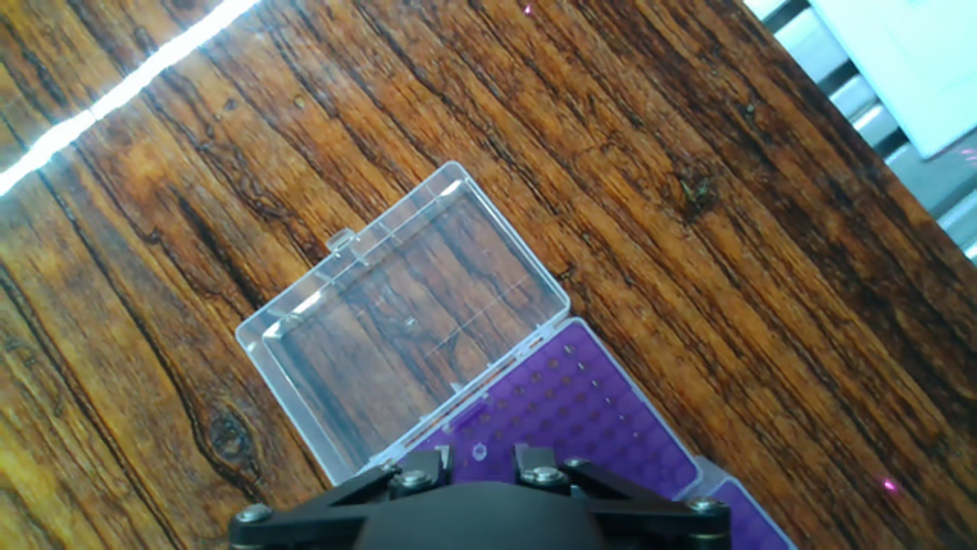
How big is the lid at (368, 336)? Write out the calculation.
Actual span ≈ 13.5 cm
Edge pixels: (281, 402), (512, 229)
Span in the image = √((512 - 281)² + (402 - 229)²) = 289 px
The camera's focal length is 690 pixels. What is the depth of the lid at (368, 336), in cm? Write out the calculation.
Distance from the camera = focal length · actual span / span in the image = 690 · 13.5 / 289 = 32.2 cm
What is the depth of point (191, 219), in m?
0.33
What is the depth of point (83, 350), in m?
0.33
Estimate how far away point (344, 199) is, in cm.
33.1
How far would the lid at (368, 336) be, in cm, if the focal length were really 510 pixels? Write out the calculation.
Distance from the camera = focal length · actual span / span in the image = 510 · 13.5 / 289 = 23.8 cm
